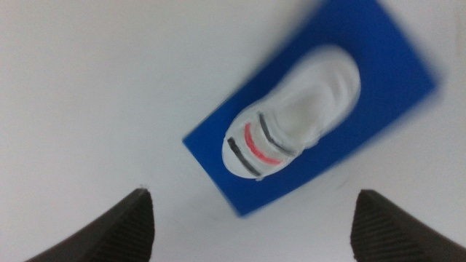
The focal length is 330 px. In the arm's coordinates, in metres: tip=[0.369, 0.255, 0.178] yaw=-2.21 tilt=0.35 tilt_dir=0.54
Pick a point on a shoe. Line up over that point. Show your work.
Shoe: pixel (292, 119)
Spot straight below the gripper: (297, 141)
Offset right in the image ≈ -0.004 m
Offset up in the image ≈ 0.016 m
Image right, in the arm's axes = (cos(yaw), sin(yaw)) = (cos(-2.21), sin(-2.21)) = (-0.597, -0.803)
Image up, in the arm's axes = (-sin(yaw), cos(yaw)) = (0.803, -0.597)
Move = offset right × image right + offset up × image up = -0.004 × (-0.597, -0.803) + 0.016 × (0.803, -0.597) = (0.015, -0.006) m
Target = tip + move = (0.369, 0.255) + (0.015, -0.006) = (0.384, 0.249) m
Length of the move = √(0.015² + (-0.006)²) = 0.016 m
Lined up already (within 0.02 m)? 0.016 < 0.02, so yes
